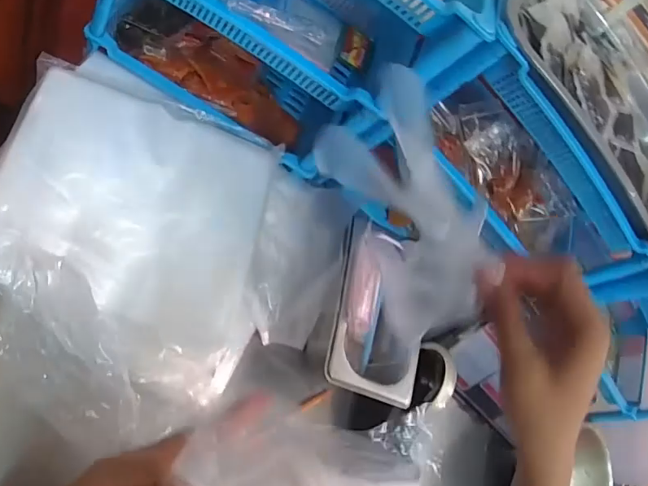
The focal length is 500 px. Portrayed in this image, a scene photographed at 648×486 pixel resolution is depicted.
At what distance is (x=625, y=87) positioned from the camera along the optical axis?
47.5 cm

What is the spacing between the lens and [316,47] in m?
0.48

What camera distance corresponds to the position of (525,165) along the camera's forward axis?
0.62 m

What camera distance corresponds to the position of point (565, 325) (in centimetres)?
21.1

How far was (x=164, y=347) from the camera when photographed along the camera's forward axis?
1.405 feet

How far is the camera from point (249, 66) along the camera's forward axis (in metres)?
0.62

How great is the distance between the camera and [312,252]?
0.53 m

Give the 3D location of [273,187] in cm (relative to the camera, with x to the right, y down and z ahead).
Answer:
(-5.2, -5.9, 52.5)

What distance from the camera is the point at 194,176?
474 mm

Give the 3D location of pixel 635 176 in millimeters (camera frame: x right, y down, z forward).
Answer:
(344, -87, 466)

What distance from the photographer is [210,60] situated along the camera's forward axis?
1.888 feet
